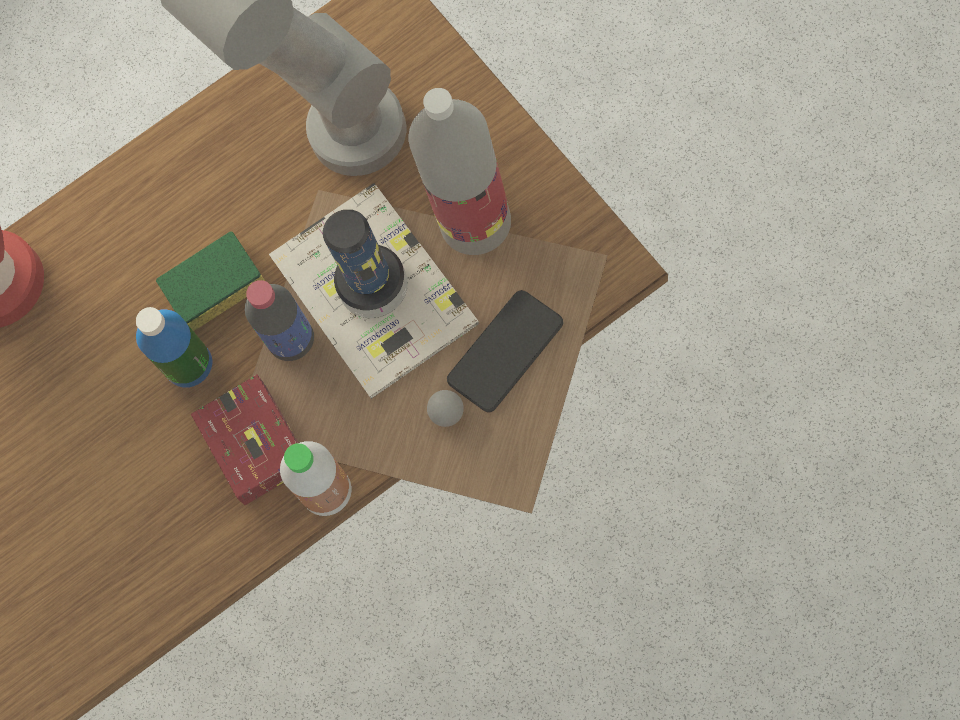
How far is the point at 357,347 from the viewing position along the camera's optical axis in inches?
77.32

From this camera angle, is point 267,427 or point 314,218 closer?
point 267,427

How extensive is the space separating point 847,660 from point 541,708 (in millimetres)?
486

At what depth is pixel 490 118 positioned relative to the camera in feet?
6.745

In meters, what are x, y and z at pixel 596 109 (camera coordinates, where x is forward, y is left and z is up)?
(2.941, -0.209, 0.449)

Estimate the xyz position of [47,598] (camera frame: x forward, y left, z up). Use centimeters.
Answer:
(192.1, 50.6, -27.9)

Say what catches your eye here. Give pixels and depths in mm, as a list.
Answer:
- box (246, 438): 1915 mm
- bottle (278, 320): 1874 mm

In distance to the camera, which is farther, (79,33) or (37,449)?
(79,33)

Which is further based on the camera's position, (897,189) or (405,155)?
(897,189)

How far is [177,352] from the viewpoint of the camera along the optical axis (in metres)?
1.890

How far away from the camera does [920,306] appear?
2.744 metres

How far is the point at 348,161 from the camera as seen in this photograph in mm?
2022

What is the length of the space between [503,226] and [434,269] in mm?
99

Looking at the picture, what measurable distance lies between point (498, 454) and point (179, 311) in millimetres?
427

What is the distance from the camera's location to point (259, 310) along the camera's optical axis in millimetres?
1861

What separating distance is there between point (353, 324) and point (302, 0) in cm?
130.1

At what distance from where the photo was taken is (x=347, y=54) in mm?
1878

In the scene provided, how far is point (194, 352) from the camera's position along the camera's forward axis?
192.7 centimetres
